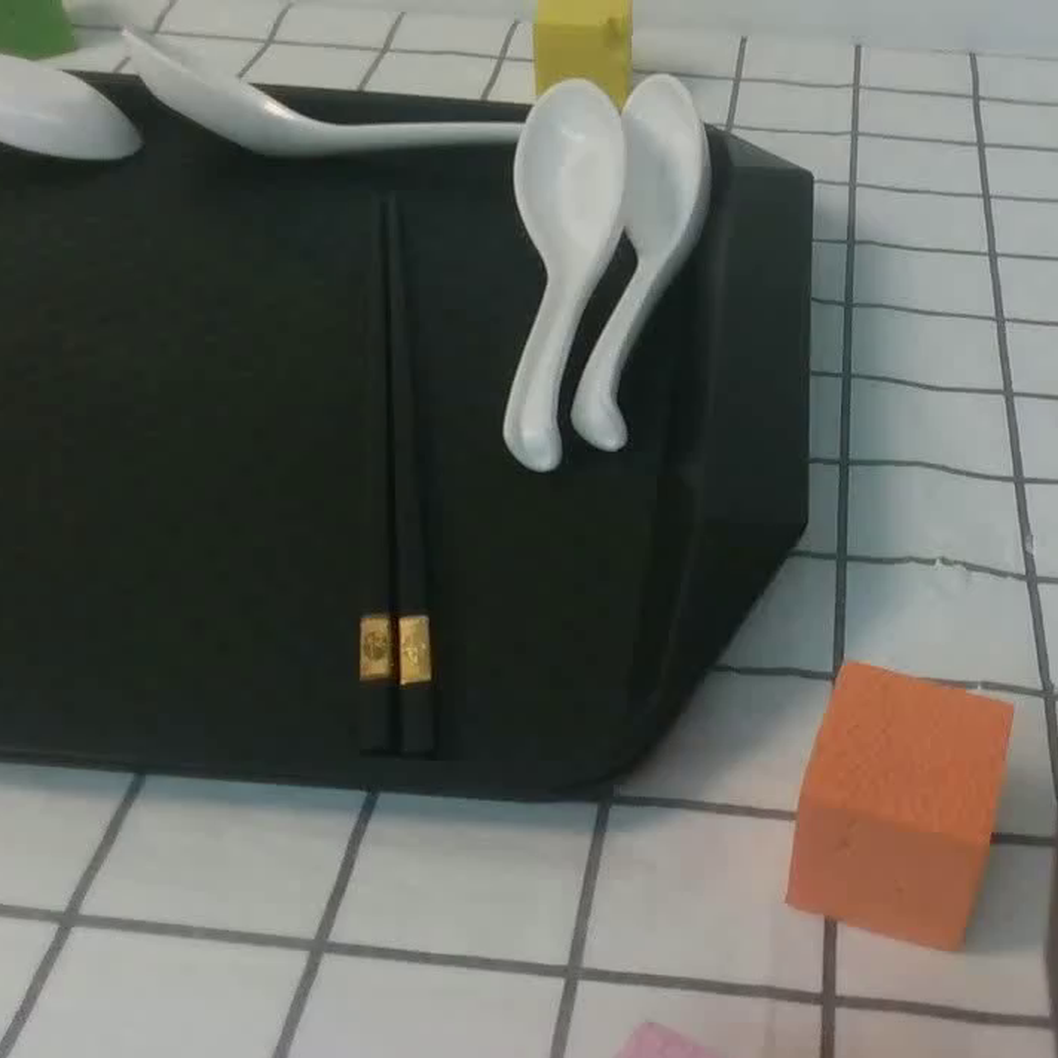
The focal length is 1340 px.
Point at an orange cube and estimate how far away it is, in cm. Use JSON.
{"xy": [905, 803], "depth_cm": 22.7}
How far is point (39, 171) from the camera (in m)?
0.430
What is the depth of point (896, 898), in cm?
23.8
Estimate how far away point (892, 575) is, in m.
0.313
